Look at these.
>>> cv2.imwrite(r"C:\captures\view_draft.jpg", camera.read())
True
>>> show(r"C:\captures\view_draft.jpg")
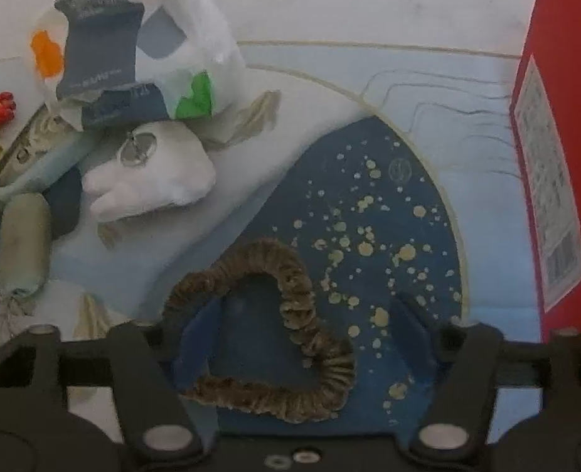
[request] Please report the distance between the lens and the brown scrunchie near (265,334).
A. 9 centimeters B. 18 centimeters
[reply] B.
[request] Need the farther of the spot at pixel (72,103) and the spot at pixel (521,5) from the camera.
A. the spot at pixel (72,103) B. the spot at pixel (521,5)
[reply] B.
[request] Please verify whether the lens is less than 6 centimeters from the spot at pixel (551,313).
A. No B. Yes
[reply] A.
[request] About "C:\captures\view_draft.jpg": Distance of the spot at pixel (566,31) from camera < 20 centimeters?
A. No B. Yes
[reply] B.
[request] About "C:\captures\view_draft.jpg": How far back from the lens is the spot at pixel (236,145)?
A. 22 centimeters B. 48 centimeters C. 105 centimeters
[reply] A.
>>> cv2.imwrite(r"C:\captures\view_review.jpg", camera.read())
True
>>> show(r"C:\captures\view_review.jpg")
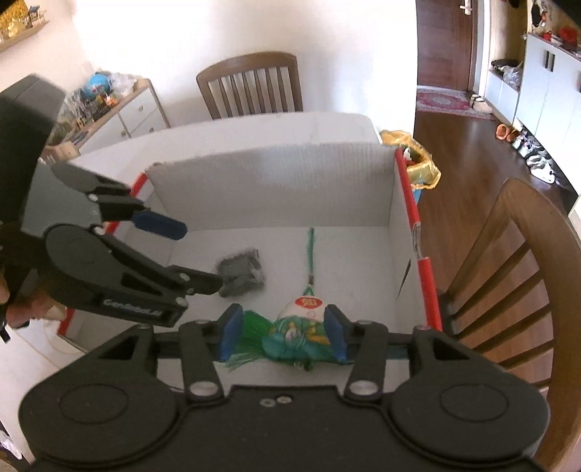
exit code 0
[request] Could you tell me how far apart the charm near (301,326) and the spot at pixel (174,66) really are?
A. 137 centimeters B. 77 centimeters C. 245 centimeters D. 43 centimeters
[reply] A.
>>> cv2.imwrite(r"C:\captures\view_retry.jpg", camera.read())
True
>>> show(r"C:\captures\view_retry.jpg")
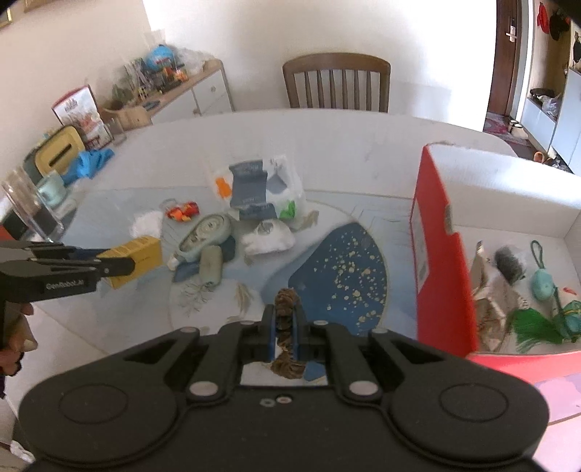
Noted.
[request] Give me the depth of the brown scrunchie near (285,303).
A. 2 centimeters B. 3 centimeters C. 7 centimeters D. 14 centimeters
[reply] D.
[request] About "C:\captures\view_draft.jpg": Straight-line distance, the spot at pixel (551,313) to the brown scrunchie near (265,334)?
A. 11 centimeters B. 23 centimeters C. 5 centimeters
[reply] A.
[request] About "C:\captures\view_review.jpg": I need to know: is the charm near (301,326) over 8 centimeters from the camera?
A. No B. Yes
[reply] B.
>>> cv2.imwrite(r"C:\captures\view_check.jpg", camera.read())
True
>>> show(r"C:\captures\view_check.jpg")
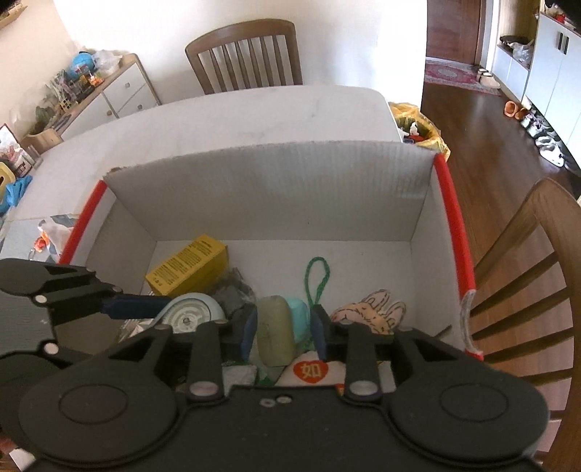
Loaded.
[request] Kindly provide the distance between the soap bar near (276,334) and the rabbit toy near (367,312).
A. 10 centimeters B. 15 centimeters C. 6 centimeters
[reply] C.
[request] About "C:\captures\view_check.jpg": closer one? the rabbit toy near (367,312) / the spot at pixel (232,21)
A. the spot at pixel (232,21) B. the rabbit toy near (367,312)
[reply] B.
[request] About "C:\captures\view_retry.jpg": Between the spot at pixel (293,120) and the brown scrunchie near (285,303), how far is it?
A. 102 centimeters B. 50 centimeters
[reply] B.
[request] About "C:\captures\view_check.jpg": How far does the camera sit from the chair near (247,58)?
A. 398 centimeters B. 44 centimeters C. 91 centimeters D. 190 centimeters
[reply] C.
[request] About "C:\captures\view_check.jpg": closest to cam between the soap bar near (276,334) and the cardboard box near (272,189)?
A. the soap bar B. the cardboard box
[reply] A.
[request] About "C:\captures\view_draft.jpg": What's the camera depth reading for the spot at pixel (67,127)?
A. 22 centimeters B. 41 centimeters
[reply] A.
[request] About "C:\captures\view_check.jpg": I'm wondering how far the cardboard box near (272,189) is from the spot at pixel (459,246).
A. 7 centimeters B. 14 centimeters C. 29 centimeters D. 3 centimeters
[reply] B.
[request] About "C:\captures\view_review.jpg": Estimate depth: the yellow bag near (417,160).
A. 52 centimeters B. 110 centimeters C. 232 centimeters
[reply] B.
